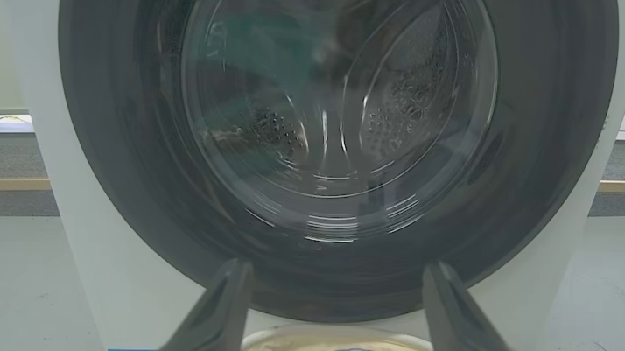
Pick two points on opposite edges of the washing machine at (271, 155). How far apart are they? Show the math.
True span ≈ 60.2 cm
Endpoints: (43, 155), (607, 155)
Span in the image = 607 − 43 = 564 px
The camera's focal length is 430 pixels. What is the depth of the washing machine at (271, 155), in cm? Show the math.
Depth = focal length × true span ÷ span in the image = 430 × 60.2 ÷ 564 = 45.9 cm
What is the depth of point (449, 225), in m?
0.474
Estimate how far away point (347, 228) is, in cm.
50.3
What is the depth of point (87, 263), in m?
0.507
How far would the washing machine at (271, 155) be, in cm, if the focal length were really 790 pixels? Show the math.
Depth = focal length × true span ÷ span in the image = 790 × 60.2 ÷ 564 = 84.3 cm
